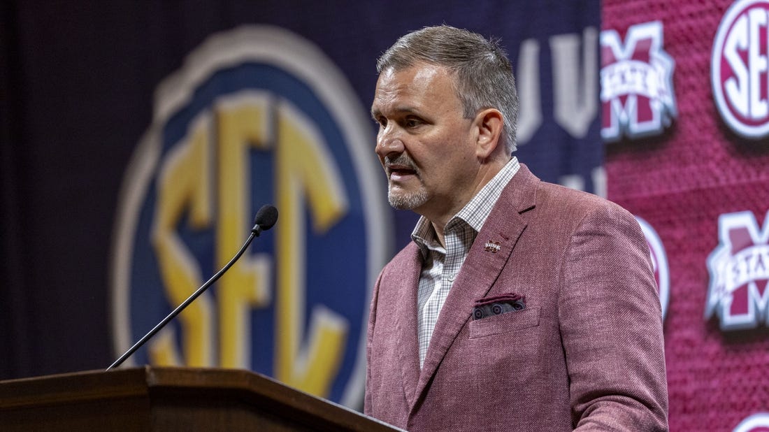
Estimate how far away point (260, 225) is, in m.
4.782
